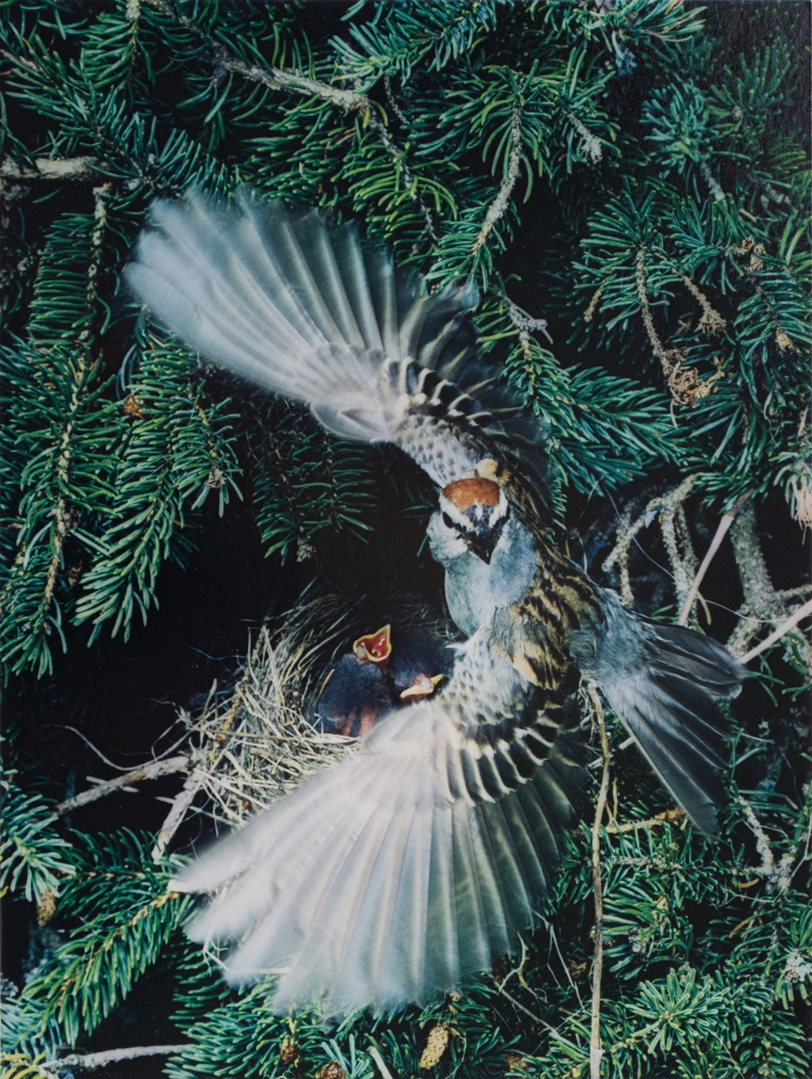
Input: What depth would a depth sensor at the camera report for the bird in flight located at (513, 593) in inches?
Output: 8.4 inches
